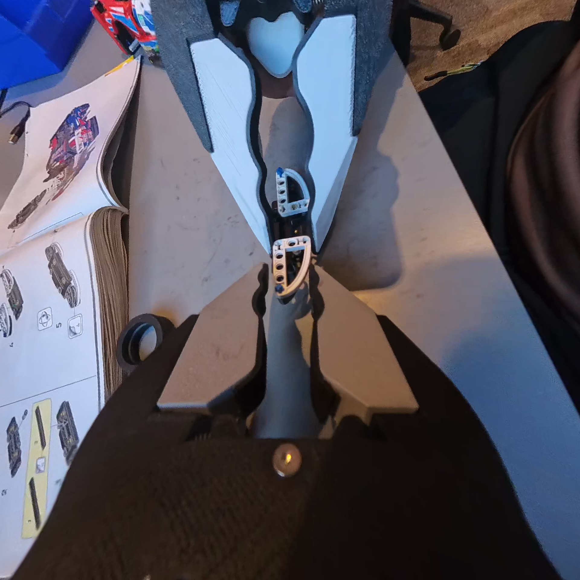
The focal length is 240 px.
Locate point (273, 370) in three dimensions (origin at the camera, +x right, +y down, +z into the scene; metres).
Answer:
(-0.010, 0.051, 0.154)

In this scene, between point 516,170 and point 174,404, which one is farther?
point 516,170

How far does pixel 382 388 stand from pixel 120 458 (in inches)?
2.58

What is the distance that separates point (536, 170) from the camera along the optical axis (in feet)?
0.60

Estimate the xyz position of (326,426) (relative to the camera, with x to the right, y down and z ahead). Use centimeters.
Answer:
(2.1, 7.6, 13.6)

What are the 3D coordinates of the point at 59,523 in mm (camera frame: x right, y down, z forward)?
(-42, 43, 45)

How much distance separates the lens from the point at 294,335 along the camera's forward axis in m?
0.16

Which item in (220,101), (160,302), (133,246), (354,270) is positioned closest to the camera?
(220,101)

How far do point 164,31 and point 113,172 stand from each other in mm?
219

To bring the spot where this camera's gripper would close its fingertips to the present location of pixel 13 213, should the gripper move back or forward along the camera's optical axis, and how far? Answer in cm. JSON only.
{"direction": "forward", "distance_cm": 13.1}

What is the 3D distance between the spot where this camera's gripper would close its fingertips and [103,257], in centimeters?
15.9

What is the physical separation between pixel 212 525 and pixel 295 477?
1.6cm

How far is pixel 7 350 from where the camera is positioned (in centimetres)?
20.7

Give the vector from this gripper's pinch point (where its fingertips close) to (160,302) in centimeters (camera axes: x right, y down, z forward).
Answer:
(-10.5, 2.5, 4.4)

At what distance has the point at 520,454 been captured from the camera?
0.359ft

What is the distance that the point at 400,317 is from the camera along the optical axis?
0.461ft

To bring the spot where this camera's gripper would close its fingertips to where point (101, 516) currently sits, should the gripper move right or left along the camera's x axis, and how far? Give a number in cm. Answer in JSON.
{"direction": "left", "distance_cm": 3.3}

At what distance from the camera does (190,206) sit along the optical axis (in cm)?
21.7

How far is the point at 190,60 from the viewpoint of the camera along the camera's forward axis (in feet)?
0.35

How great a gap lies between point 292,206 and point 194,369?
0.13m

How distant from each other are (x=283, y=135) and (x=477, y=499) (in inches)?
9.40

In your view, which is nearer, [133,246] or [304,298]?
[304,298]

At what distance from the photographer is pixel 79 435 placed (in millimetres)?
166

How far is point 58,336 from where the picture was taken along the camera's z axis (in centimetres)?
19.0

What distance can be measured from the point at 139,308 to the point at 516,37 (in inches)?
17.47

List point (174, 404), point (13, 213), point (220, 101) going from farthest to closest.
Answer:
point (13, 213) → point (220, 101) → point (174, 404)

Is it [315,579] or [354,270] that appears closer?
[315,579]
